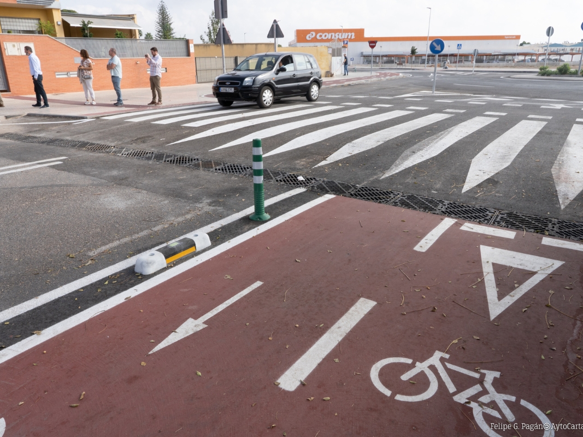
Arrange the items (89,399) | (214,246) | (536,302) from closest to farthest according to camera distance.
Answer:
1. (89,399)
2. (536,302)
3. (214,246)

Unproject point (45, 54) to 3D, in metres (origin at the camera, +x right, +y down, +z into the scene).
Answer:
(-12.01, -7.99, 20.92)

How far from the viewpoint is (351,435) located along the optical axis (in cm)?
252

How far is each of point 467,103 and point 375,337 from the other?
14307mm

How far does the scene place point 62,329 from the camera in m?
3.46

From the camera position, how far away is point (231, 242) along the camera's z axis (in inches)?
198

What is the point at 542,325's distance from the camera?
3530 millimetres

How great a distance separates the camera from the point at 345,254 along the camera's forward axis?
476 cm

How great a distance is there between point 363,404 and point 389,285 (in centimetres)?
156

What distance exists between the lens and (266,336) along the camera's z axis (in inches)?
132

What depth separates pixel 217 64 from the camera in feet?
101

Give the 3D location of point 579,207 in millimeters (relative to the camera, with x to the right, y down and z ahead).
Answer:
(3930, -153, 6004)

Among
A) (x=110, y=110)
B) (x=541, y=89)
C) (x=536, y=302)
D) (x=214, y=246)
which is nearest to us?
(x=536, y=302)

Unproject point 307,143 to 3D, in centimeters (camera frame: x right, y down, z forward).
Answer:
(34, -164, 949)

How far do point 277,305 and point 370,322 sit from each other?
807 mm

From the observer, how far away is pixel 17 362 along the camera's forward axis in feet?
10.1

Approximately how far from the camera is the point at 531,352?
3.21m

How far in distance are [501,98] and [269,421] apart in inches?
721

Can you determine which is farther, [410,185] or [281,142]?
[281,142]

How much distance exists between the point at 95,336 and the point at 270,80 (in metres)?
12.5

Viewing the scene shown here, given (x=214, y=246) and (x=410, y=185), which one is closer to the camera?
(x=214, y=246)

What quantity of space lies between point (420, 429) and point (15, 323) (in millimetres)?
3208

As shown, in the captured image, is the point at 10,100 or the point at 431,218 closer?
the point at 431,218
